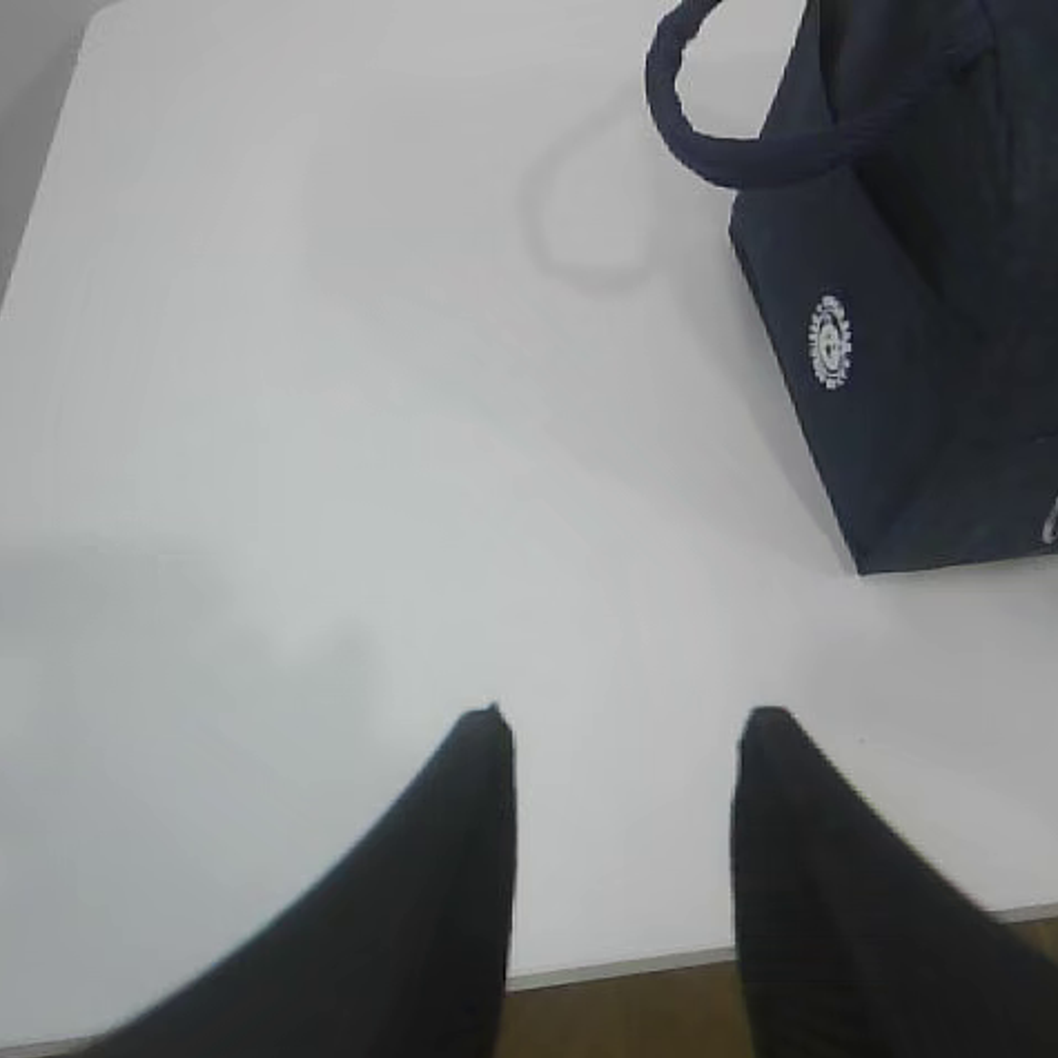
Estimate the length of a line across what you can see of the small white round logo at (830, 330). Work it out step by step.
True size: about 3.5 cm
Edge pixels: (830, 297), (830, 388)
Apparent size = 388 - 297 = 91 px
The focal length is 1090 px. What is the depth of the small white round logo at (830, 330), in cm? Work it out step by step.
Depth = focal length * true size / apparent size = 1090 * 3.5 / 91 = 41.9 cm
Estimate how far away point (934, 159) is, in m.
0.341
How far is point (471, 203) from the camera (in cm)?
56.1
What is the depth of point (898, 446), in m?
0.391
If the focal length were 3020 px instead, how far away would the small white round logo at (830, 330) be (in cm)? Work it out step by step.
Depth = focal length * true size / apparent size = 3020 * 3.5 / 91 = 116.2 cm
